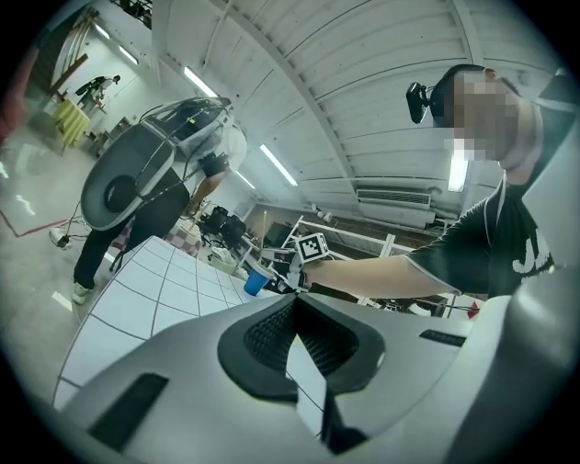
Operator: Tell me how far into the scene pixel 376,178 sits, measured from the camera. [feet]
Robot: 7
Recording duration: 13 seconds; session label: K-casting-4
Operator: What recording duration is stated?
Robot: 13 seconds
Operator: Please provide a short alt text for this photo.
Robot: A fisheye view shows people working with equipment in a bright workshop with a curved white ceiling.
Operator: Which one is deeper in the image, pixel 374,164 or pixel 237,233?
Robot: pixel 237,233
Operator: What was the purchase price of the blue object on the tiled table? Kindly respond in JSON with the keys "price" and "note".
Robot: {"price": null, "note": "The price cannot be determined from the photo."}
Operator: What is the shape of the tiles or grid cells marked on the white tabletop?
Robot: Rectangular, approximately square
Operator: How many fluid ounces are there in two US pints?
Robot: There are 32 US fluid ounces in two US pints.
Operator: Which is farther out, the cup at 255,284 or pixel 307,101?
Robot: pixel 307,101
